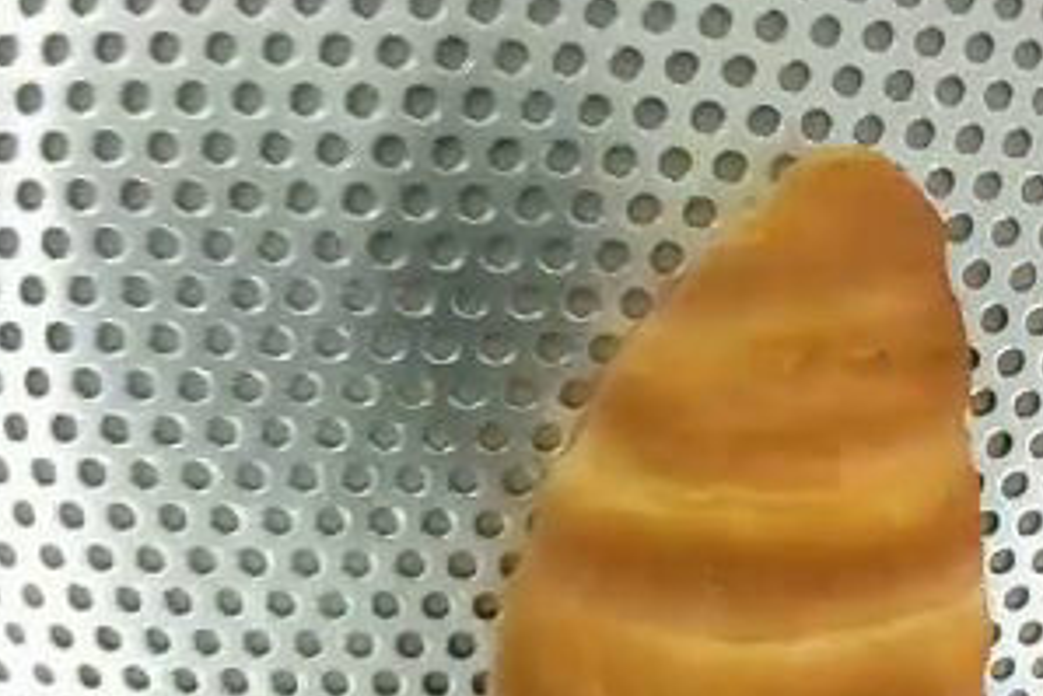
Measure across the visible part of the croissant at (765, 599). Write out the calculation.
Real size ≈ 6.5 cm
Opposite edges: (503, 618), (981, 584)
Apparent size = √((981 - 503)² + (618 - 584)²) = 479 px
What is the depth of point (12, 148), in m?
0.165
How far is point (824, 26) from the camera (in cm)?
18.1
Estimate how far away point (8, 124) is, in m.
0.163
